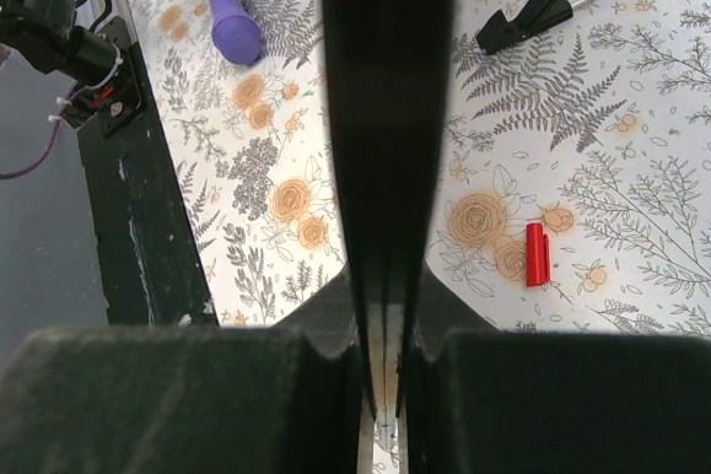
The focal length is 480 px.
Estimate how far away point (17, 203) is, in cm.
62.6
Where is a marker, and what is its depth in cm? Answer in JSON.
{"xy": [538, 259], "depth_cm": 31.3}
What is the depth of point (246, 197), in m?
0.453
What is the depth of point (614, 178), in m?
0.318
